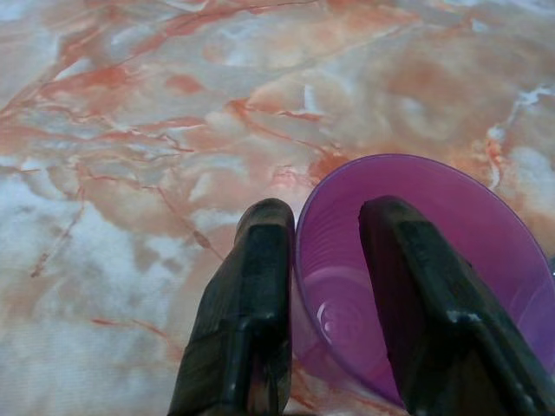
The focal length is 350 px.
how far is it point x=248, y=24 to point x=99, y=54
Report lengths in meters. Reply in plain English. Going straight from point x=248, y=24 to point x=99, y=54 covers 0.126 m.
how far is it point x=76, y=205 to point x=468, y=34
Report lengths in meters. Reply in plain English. Going straight from point x=76, y=205 to point x=468, y=34 covers 0.366 m.
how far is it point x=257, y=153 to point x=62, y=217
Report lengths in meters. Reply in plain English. Going straight from point x=257, y=153 to point x=62, y=217 covers 0.120 m.
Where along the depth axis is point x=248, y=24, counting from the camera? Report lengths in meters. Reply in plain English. The image puts point x=248, y=24 at a depth of 0.306 m.
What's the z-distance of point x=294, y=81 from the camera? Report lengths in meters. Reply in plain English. In this image, the depth of point x=294, y=81 is roughly 0.271 m.
